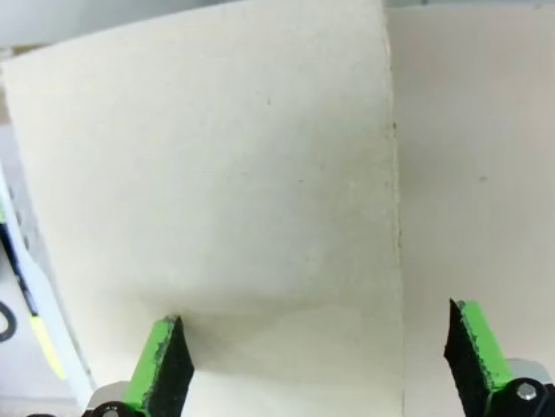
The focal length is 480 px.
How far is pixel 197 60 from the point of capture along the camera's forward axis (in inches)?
4.59

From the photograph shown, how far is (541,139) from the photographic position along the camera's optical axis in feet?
0.81

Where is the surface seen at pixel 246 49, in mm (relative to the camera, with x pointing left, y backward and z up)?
(8, -114, 39)

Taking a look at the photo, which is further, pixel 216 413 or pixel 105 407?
pixel 216 413

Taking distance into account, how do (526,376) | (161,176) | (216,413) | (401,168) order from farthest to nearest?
(401,168) → (216,413) → (161,176) → (526,376)

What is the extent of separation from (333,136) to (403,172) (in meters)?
0.15

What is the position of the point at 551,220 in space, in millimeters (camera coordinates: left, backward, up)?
(-167, -263, -7)

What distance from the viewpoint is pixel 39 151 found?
13.2cm

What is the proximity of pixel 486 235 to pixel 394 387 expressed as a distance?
0.519 feet

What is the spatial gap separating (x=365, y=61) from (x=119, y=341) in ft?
0.38

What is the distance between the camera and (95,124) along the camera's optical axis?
126 millimetres

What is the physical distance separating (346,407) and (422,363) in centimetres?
17.3

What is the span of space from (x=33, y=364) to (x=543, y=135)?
36.0 cm

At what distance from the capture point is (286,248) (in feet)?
0.43

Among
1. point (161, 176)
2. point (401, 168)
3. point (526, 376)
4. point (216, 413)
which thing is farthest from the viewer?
point (401, 168)

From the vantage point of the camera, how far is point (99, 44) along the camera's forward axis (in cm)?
11.8

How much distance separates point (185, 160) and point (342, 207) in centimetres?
4.3

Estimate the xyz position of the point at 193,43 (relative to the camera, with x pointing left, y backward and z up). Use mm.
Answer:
(21, -115, 41)

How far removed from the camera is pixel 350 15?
0.352 ft

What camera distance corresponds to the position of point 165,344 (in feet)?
0.42

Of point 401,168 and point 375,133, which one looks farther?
point 401,168

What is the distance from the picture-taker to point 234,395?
150mm

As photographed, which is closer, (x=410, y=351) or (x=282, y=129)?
(x=282, y=129)
